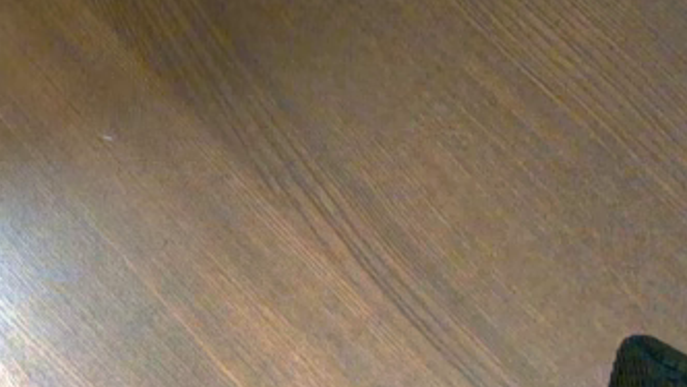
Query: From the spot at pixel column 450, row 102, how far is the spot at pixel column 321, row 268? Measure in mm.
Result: About 134 mm, straight-line.
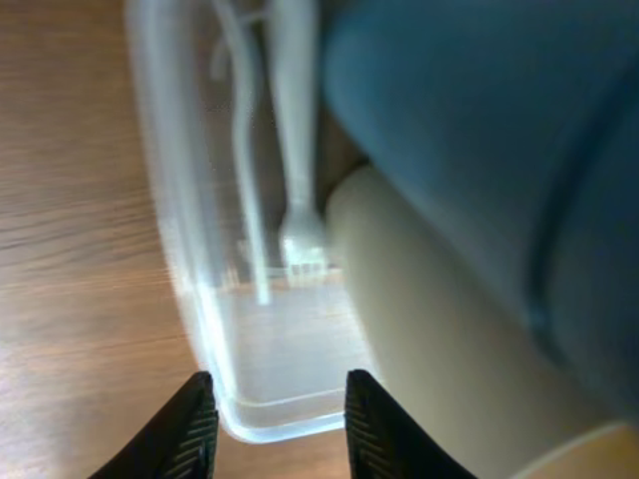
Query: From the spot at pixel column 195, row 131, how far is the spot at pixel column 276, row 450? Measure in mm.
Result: About 265 mm, straight-line.
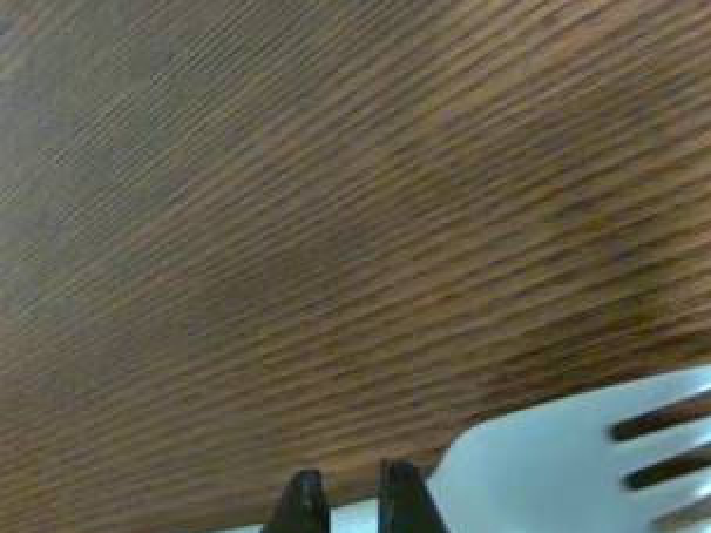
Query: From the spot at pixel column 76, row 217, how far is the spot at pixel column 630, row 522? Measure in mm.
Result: About 134 mm, straight-line.
